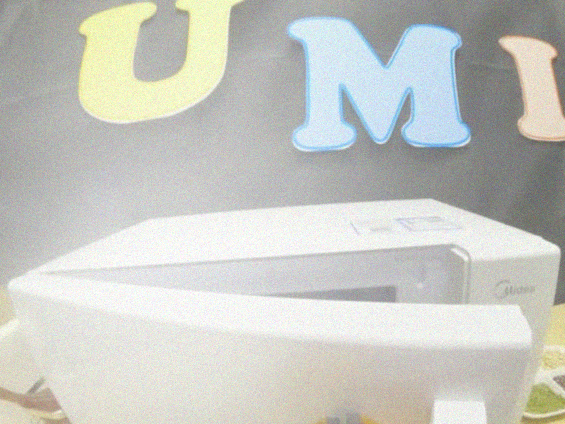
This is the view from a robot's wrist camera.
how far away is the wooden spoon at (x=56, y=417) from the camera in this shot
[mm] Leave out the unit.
283
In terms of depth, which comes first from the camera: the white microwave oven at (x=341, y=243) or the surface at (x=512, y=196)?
white microwave oven at (x=341, y=243)
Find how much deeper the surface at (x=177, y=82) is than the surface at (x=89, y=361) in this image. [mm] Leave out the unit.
440
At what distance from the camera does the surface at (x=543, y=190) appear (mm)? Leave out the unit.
662
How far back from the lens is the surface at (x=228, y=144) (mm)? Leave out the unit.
664
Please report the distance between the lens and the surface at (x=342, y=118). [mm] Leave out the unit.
677
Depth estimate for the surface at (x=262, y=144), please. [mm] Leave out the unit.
672
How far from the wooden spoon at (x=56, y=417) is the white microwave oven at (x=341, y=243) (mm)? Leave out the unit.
376
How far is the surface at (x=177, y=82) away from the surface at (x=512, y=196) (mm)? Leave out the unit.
732
